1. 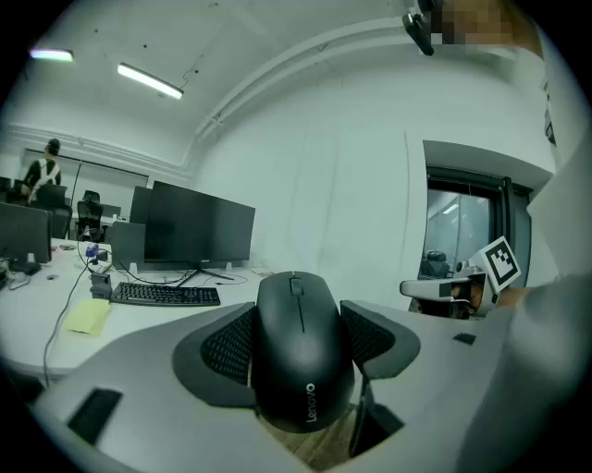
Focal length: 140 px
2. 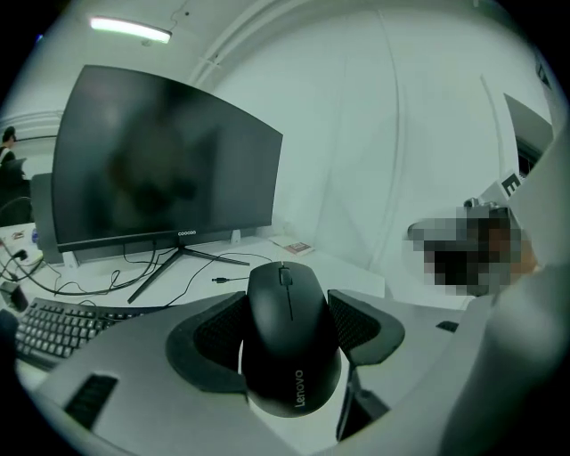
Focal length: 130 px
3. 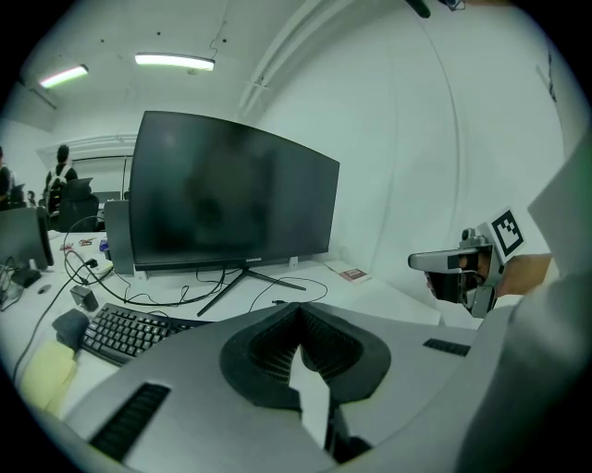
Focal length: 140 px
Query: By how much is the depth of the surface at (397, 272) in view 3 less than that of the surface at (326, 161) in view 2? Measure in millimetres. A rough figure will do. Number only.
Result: 87
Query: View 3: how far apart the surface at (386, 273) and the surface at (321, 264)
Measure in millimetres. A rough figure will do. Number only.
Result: 308
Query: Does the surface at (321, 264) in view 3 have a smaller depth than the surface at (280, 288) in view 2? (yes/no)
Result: No.
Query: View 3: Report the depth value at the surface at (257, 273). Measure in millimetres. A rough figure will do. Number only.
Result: 457
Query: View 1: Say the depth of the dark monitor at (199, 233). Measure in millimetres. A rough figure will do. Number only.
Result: 618
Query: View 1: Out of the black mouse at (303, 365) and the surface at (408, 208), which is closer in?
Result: black mouse at (303, 365)
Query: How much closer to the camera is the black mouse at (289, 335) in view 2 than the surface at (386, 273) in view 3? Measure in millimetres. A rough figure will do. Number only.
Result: 494
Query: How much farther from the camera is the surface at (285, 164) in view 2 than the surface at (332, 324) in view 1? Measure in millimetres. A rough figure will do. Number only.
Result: 682
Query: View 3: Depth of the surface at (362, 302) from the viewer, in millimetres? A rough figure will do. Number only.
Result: 420
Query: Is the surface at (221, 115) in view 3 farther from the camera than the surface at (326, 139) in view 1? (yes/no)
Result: Yes.
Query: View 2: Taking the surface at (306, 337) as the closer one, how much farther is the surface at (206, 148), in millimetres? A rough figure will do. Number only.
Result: 190
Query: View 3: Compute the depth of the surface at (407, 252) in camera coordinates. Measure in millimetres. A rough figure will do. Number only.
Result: 492
